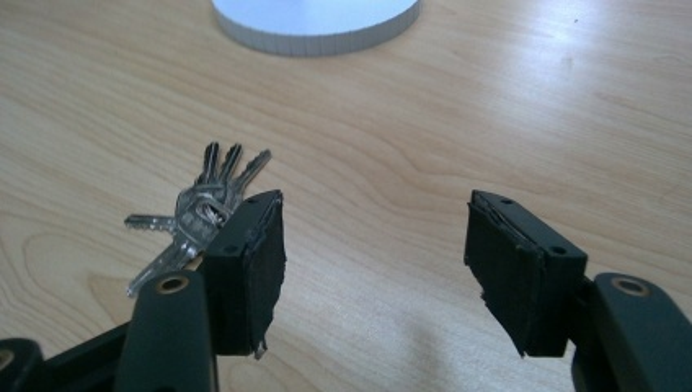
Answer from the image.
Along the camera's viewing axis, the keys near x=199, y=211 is 16.2 cm out.
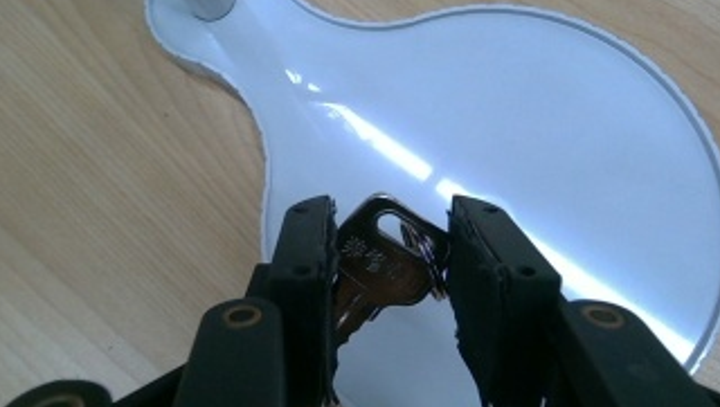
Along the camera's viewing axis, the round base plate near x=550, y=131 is 18.4 cm out.
